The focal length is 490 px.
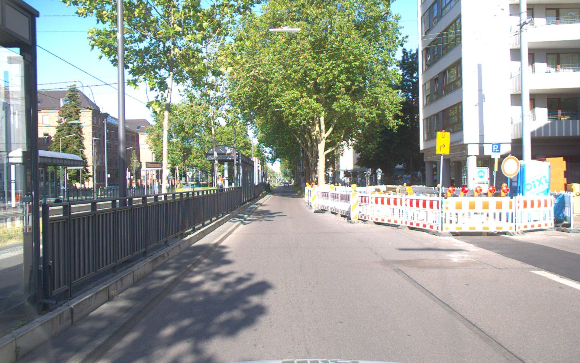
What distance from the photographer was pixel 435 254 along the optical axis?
10.5 m

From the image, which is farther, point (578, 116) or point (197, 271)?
point (578, 116)

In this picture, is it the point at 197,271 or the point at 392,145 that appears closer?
the point at 197,271

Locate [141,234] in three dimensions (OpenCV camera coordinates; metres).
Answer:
(-2.39, 0.83, 7.62)

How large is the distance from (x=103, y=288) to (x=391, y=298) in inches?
145

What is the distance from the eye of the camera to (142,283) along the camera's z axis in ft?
22.4

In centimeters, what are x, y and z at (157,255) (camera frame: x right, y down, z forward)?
(-229, 122, 812)

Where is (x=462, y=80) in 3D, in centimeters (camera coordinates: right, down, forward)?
(1079, -600, 3133)

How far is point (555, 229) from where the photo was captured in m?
15.5

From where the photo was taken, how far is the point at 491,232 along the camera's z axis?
15.5m

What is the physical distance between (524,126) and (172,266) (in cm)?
2231

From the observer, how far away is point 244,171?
2713cm

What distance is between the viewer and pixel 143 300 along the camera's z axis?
19.3ft

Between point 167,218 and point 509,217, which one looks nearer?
point 167,218

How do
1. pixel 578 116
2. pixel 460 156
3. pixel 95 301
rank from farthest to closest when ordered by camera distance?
pixel 460 156 → pixel 578 116 → pixel 95 301

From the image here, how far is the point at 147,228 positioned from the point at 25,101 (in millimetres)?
3815

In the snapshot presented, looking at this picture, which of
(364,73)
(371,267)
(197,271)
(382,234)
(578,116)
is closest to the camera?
(197,271)

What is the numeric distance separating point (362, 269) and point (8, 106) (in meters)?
6.25

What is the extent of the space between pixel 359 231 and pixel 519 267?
6801 millimetres

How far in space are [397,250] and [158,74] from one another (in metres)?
7.47

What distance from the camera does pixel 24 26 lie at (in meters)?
4.28

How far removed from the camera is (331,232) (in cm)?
1487

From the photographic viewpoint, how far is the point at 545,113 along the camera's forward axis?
31.4 metres
